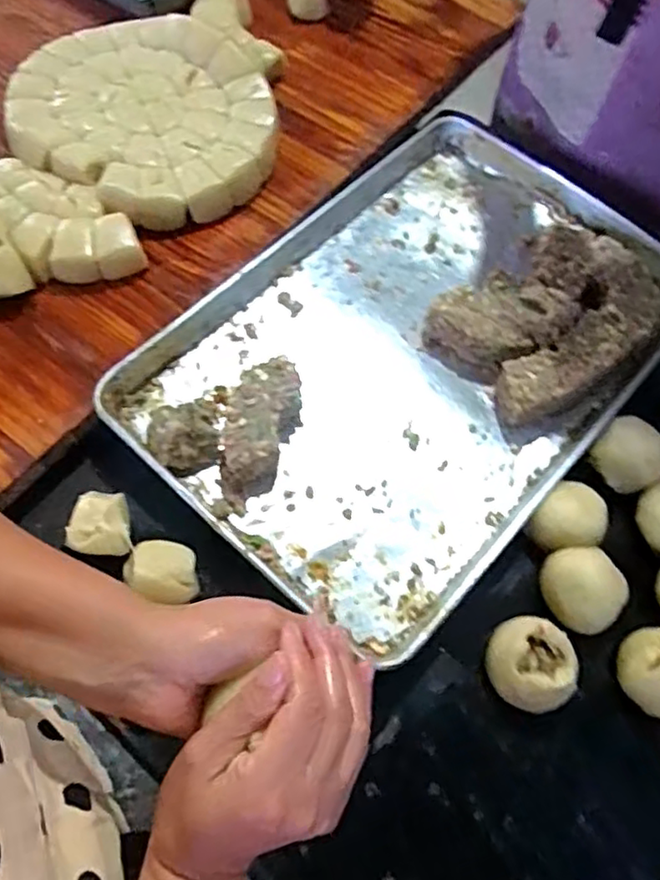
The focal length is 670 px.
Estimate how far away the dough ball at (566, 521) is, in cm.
66.4
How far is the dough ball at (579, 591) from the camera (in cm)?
63.0
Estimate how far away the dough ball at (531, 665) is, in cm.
60.0
